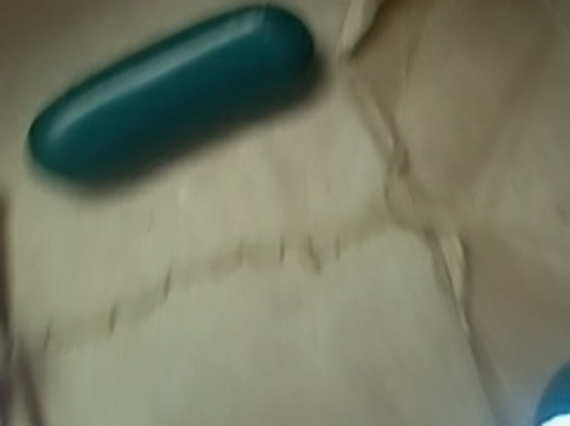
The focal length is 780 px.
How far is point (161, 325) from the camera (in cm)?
18.9
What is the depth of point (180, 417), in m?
0.183
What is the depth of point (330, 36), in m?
0.191
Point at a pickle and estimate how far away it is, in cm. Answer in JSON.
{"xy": [175, 92], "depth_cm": 18.4}
